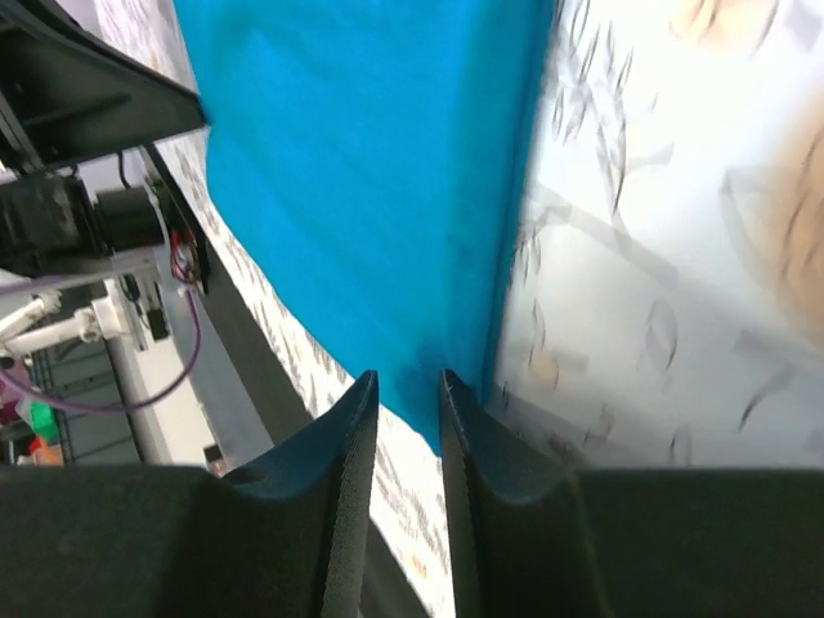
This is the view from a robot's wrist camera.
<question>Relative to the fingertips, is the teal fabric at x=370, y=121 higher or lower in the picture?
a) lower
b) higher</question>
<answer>b)</answer>
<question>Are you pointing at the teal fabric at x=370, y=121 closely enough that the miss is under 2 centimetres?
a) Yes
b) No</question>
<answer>b)</answer>
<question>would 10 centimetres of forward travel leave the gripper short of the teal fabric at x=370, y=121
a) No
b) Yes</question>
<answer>a)</answer>
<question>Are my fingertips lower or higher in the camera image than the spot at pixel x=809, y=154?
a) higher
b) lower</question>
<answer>b)</answer>
